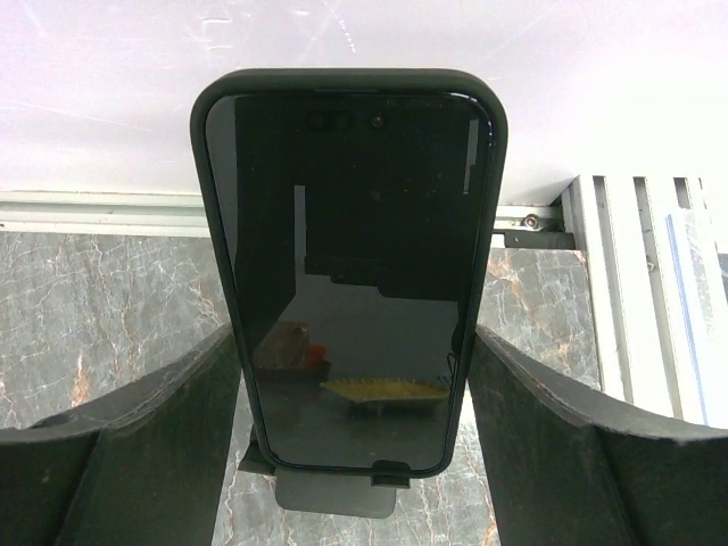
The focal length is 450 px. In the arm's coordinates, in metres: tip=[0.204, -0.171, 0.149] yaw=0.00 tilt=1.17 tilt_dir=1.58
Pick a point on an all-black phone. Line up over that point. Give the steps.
All-black phone: at (353, 205)
Where the gripper would land: (356, 336)
Error right in the picture: about 0.001 m
Error up in the picture: about 0.023 m
Picture right, in the arm's axes = (cos(yaw), sin(yaw)) = (cos(0.00), sin(0.00)) = (1.000, 0.000)
Picture up, in the arm's axes = (-sin(yaw), cos(yaw)) = (0.000, 1.000)
Move = error right * picture right + error up * picture up = 0.001 * (1.000, 0.000) + 0.023 * (0.000, 1.000) = (0.001, 0.023) m
Target = tip + move = (0.204, -0.171) + (0.001, 0.023) = (0.205, -0.148) m
Distance to move = sqrt(0.001^2 + 0.023^2) = 0.023 m
Lined up before moving (within 0.02 m)? 0.023 >= 0.02, so no
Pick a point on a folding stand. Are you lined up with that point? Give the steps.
Folding stand: at (330, 495)
Where the gripper would land: (356, 336)
Error right in the picture: about -0.020 m
Error up in the picture: about -0.070 m
Picture right, in the arm's axes = (cos(yaw), sin(yaw)) = (cos(0.00), sin(0.00)) = (1.000, 0.000)
Picture up, in the arm's axes = (-sin(yaw), cos(yaw)) = (0.000, 1.000)
Move = error right * picture right + error up * picture up = -0.020 * (1.000, 0.000) + (-0.070) * (0.000, 1.000) = (-0.020, -0.070) m
Target = tip + move = (0.204, -0.171) + (-0.020, -0.070) = (0.184, -0.241) m
Distance to move = sqrt((-0.020)^2 + (-0.070)^2) = 0.073 m
Lined up (within 0.02 m)? 0.073 >= 0.02, so no
